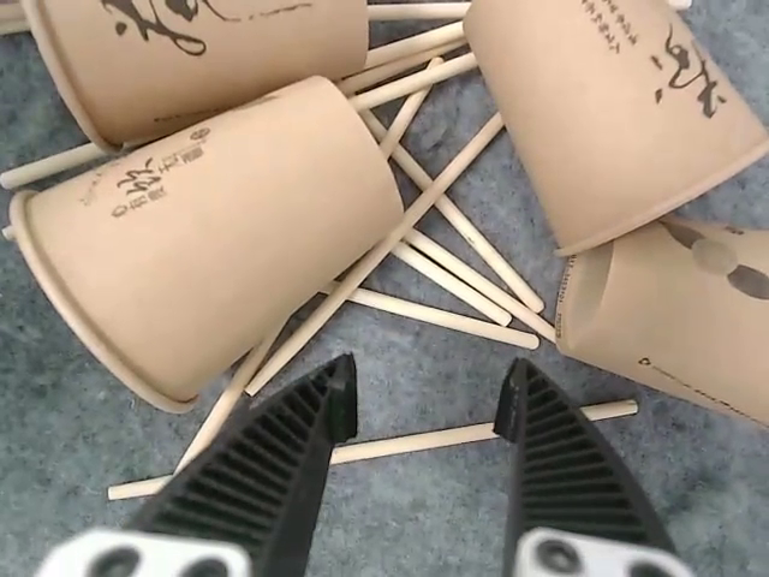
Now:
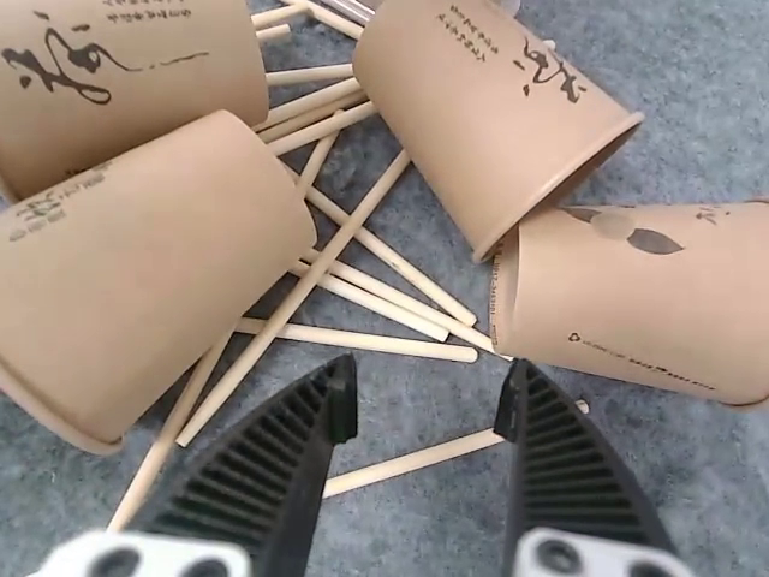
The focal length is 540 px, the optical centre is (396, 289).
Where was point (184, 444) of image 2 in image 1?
[252, 393]
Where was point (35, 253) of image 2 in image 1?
[135, 232]
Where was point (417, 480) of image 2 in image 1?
[461, 452]
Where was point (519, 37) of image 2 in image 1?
[663, 24]
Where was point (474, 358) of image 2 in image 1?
[534, 345]
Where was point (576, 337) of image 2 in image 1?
[646, 361]
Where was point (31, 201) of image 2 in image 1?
[131, 168]
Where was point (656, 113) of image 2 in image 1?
out of view
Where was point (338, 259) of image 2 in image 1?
[415, 227]
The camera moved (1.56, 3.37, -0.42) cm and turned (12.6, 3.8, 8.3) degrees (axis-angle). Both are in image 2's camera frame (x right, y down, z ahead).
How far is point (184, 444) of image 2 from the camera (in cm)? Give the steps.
Same point in image 1: (252, 393)
Lens distortion: small
Without the rotation = (252, 393) rotated by (-12.6, -3.8, -8.3) degrees = (228, 552)
Parallax in y = 552 − 444 = 108 px
Pixels from centre = 552 − 289 = 263 px
Depth = (focal length × move down − pixels from centre × move ahead) / parallax = (540 × 3.37 − 263 × (-0.42)) / 108 = (1819.8 − (-110.46)) / 108 = 1930.26 / 108 = 17.9 cm
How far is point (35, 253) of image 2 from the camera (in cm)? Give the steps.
Same point in image 1: (135, 232)
Lens distortion: small
Without the rotation = (135, 232) rotated by (-12.6, -3.8, -8.3) degrees = (90, 394)
Parallax in y = 394 − 253 = 141 px
Pixels from centre = 394 − 289 = 105 px
Depth = (focal length × move down − pixels from centre × move ahead) / parallax = (540 × 3.37 − 105 × (-0.42)) / 141 = (1819.8 − (-44.1)) / 141 = 1863.9 / 141 = 13.2 cm
